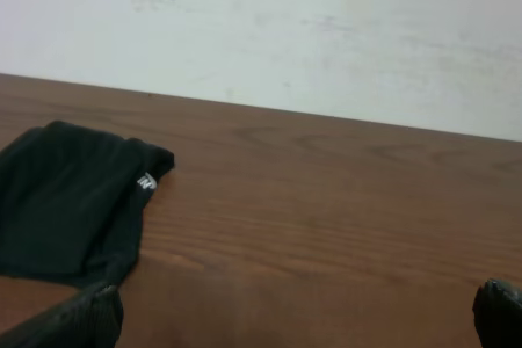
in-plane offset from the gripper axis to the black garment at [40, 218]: Left by 8 inches, down by 4 inches.
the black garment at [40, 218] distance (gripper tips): 12 inches.
